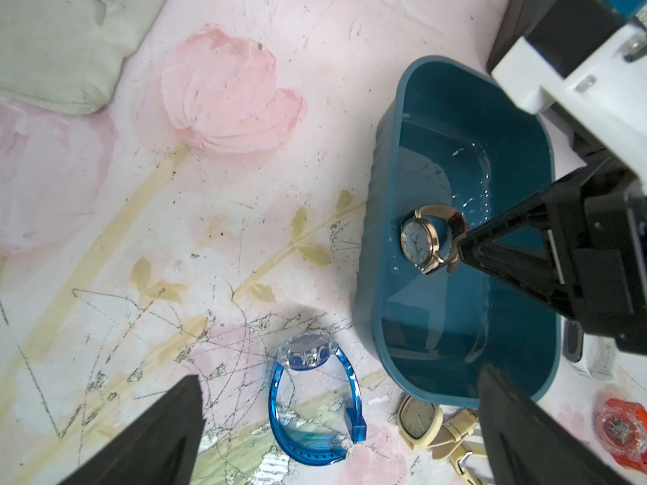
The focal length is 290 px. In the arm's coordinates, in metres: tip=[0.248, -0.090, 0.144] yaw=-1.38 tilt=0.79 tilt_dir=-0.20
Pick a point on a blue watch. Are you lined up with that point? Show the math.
Blue watch: pixel (306, 351)
Spot straight below the gripper: (283, 347)
Gap right in the picture: about 0.013 m
Gap up in the picture: about -0.001 m
Picture right, in the arm's axes = (cos(yaw), sin(yaw)) = (cos(-1.38), sin(-1.38)) = (0.190, -0.982)
Picture up, in the arm's axes = (-sin(yaw), cos(yaw)) = (0.982, 0.190)
Move = gap right * picture right + gap up * picture up = 0.013 * (0.190, -0.982) + (-0.001) * (0.982, 0.190) = (0.001, -0.013) m
Target = tip + move = (0.248, -0.090) + (0.001, -0.013) = (0.249, -0.103) m
Length of the move = sqrt(0.001^2 + (-0.013)^2) = 0.013 m
Lined up (within 0.02 m)? 0.013 < 0.02, so yes
